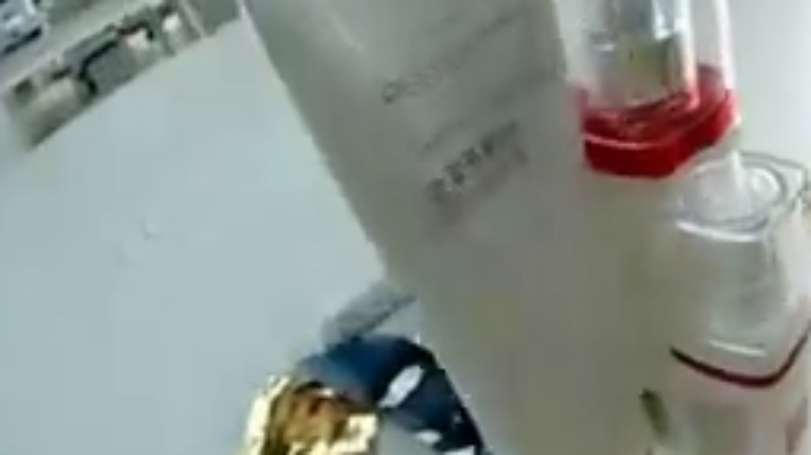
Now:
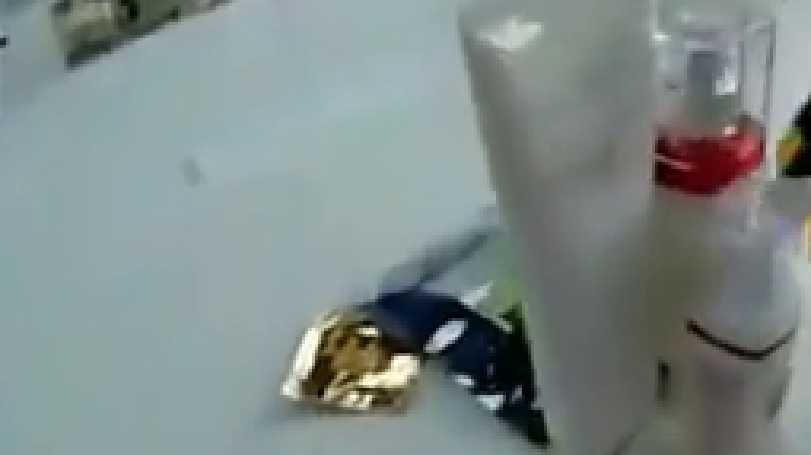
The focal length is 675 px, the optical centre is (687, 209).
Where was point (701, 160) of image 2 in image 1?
[650, 134]
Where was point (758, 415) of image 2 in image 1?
[773, 450]
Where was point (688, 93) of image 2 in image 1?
[618, 46]
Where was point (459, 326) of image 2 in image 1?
[415, 372]
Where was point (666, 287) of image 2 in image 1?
[632, 303]
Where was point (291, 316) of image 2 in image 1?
[236, 387]
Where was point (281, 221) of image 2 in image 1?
[221, 280]
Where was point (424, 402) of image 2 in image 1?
out of view
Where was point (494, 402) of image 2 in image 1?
out of view
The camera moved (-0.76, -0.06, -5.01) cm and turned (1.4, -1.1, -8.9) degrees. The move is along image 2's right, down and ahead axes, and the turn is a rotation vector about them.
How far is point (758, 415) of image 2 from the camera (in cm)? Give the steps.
Match in image 1: (773, 450)
Lens distortion: too large to triangulate
Depth ≈ 21.3 cm
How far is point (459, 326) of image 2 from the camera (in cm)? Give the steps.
Match in image 1: (415, 372)
Lens distortion: too large to triangulate
Depth ≈ 30.8 cm
